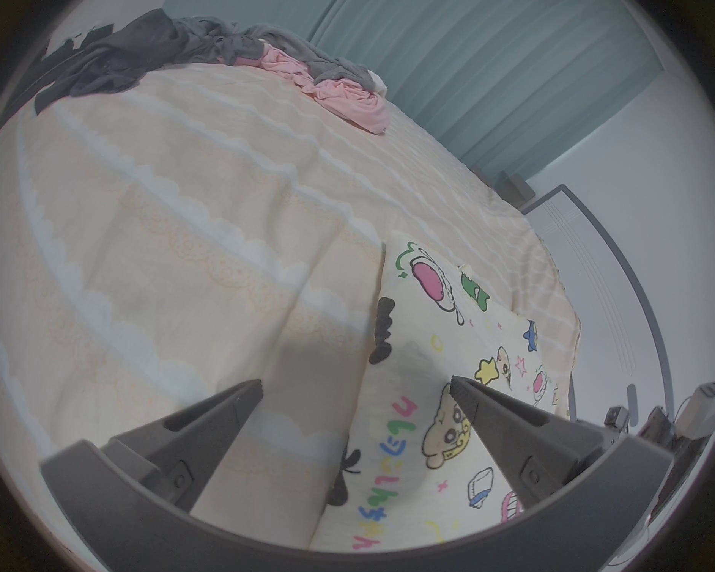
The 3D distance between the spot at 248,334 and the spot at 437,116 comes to 149.4 cm.
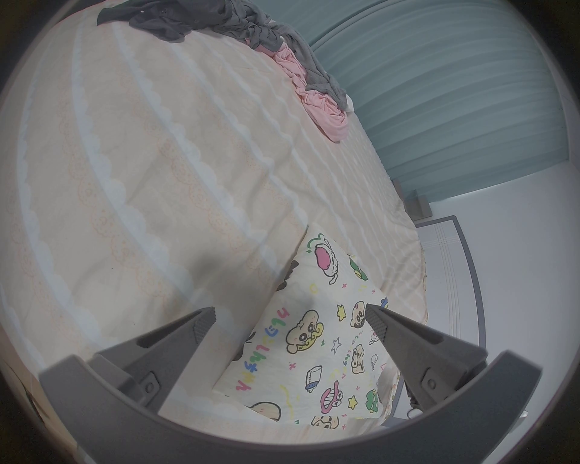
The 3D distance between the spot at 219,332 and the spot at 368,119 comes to 151.6 cm.
